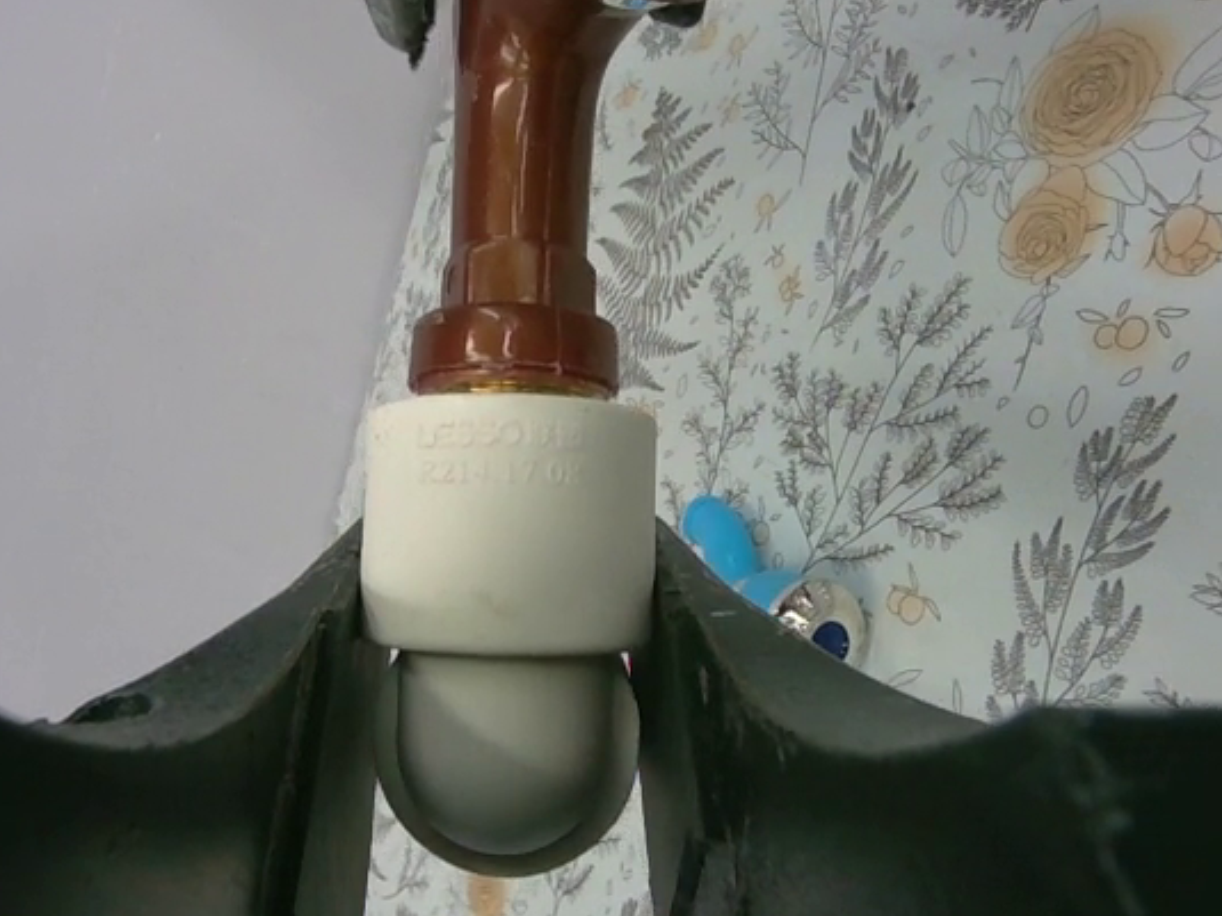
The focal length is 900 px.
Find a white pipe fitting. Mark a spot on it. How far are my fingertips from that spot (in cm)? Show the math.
Where the fingertips would meet: pixel (515, 536), depth ≈ 14.9 cm
White pipe fitting: pixel (510, 501), depth ≈ 9.8 cm
Forward = object depth - fingertip depth = 9.8 - 14.9 = -5.1 cm
Right of the fingertips ≈ 0.0 cm
Down from the fingertips ≈ -1.1 cm
Total distance = sqrt(forward^2 + right^2 + down^2) = sqrt((-5.1)^2 + 0.0^2 + (-1.1)^2) = 5.2 cm
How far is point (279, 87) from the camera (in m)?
0.658
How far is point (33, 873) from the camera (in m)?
0.041
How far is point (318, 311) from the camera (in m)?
0.706
